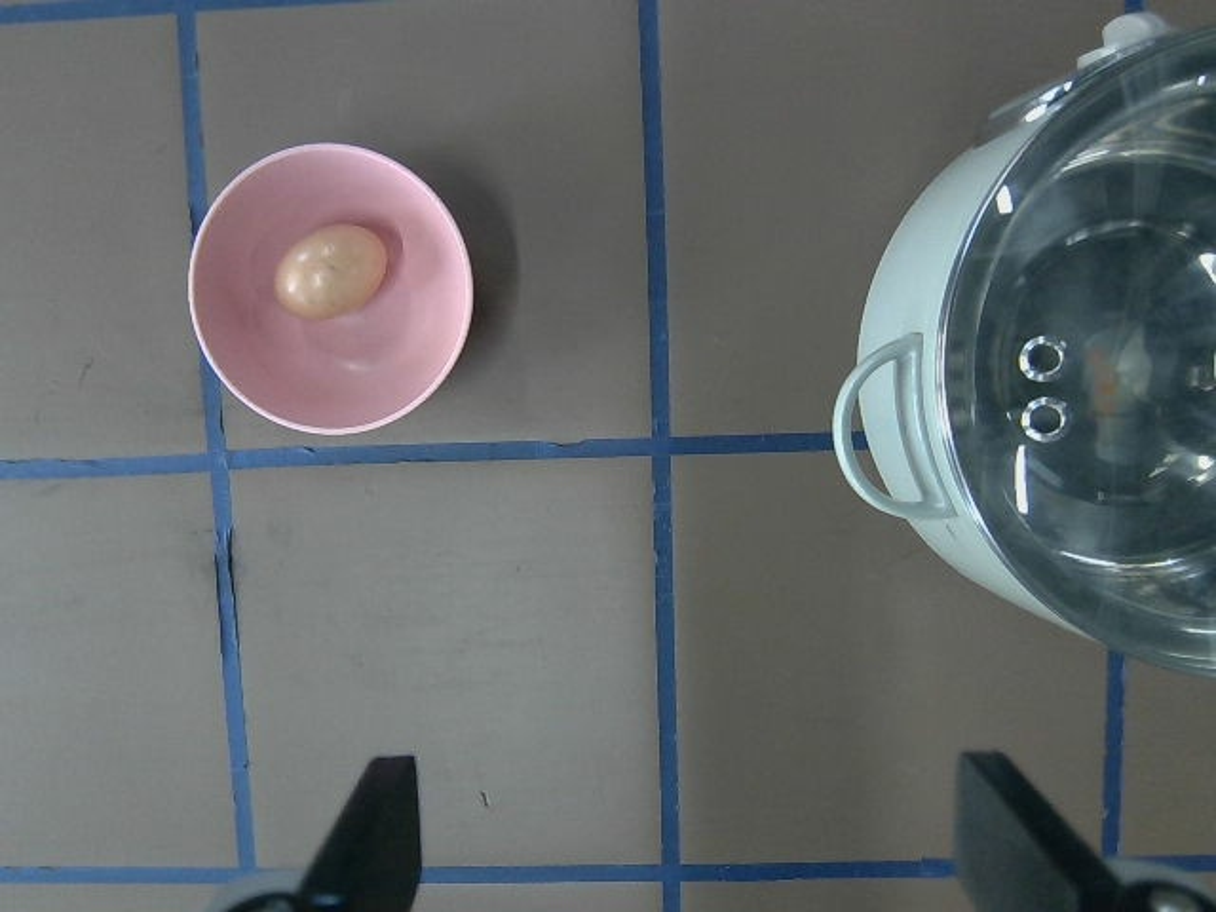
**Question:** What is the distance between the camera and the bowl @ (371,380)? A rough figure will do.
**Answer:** about 46 centimeters

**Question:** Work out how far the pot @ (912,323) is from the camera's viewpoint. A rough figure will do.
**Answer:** about 35 centimeters

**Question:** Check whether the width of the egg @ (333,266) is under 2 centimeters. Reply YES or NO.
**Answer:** NO

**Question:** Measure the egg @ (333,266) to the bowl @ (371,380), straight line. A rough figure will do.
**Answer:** about 6 centimeters

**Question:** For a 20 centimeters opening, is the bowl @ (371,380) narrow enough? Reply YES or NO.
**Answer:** YES

